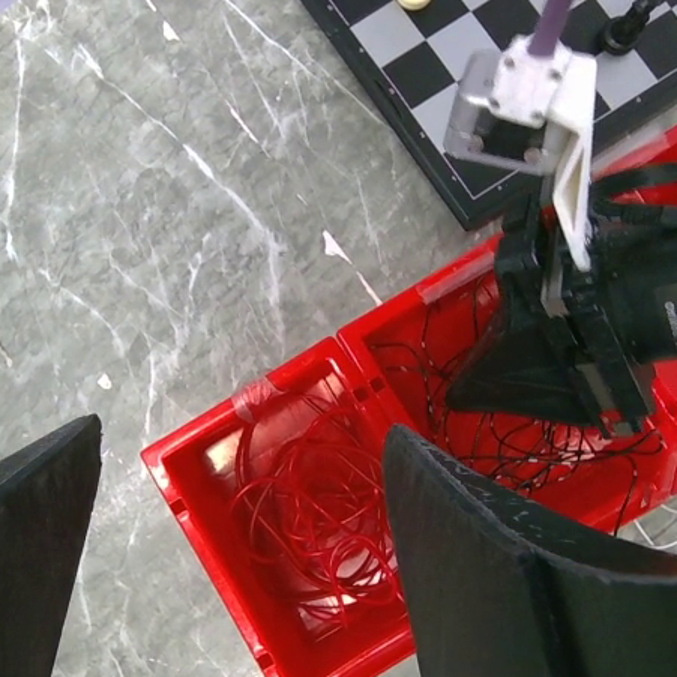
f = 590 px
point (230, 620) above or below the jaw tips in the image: below
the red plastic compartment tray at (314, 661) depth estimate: 34 cm
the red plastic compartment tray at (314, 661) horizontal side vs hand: right
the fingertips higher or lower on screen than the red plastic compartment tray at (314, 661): higher
